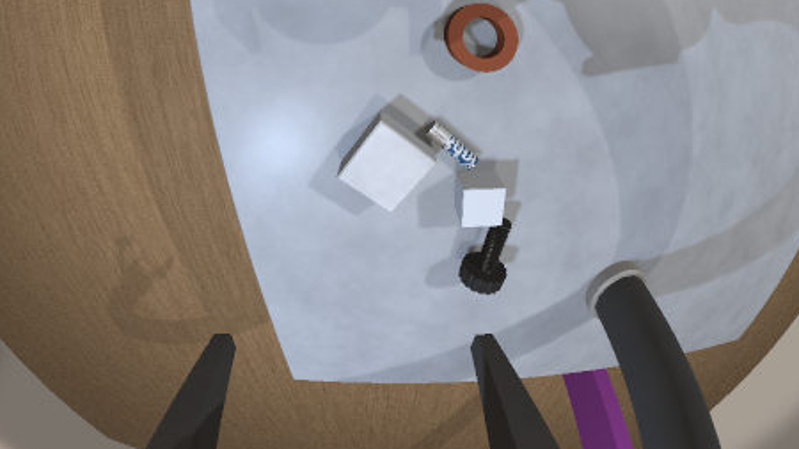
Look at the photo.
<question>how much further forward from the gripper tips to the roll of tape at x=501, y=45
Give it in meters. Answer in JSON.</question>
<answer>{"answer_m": 0.175}</answer>
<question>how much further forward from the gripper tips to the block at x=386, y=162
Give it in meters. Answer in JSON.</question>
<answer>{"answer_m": 0.162}</answer>
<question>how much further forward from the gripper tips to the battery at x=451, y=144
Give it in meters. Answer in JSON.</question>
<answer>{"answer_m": 0.179}</answer>
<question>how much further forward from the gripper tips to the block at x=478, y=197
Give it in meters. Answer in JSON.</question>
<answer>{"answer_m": 0.155}</answer>
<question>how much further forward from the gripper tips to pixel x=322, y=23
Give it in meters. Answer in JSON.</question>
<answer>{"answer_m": 0.198}</answer>
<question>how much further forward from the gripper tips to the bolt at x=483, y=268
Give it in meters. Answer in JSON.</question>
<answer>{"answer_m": 0.161}</answer>
